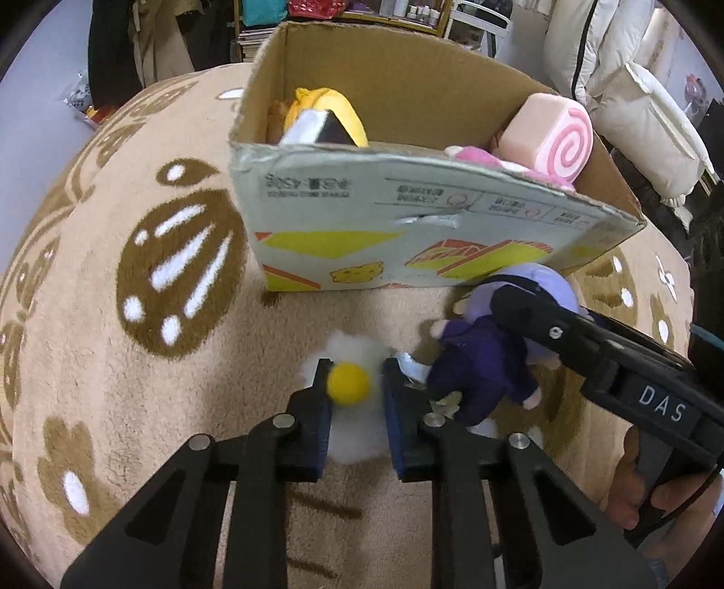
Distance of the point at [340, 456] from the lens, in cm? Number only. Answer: 13.7
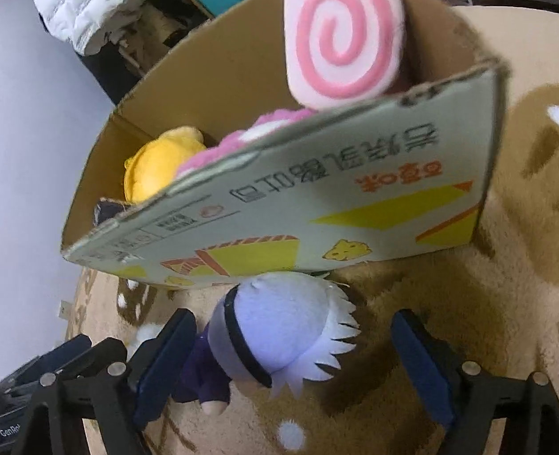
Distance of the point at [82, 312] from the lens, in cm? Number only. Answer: 39.5
